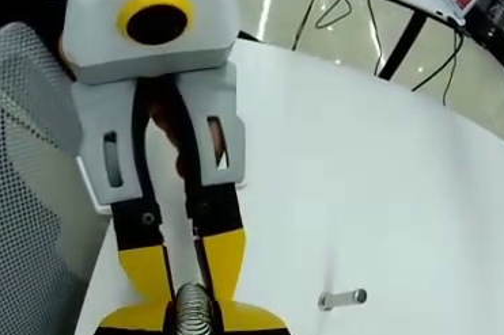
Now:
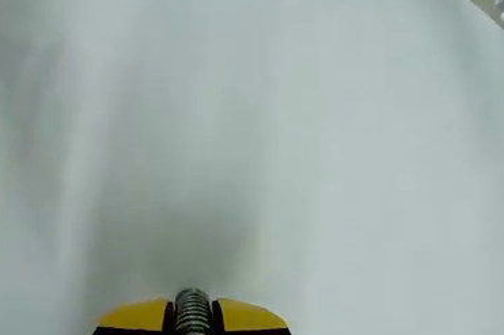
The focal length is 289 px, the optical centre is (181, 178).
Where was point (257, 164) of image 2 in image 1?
[333, 264]
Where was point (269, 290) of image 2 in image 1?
[335, 332]
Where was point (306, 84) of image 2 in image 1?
[359, 218]
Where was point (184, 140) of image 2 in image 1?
[297, 249]
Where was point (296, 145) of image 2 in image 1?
[352, 254]
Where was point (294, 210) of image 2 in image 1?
[349, 289]
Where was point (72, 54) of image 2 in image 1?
hidden
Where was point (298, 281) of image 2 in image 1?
[350, 327]
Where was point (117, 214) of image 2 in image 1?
[260, 288]
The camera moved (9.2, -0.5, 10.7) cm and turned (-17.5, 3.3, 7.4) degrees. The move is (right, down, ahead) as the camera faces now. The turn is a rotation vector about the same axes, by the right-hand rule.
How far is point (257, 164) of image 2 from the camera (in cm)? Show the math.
Match in image 1: (333, 264)
Lens distortion: too large to triangulate
Depth ≈ 14.4 cm
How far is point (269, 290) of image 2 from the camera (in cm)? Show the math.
Match in image 1: (335, 332)
Lens distortion: too large to triangulate
Depth ≈ 13.2 cm
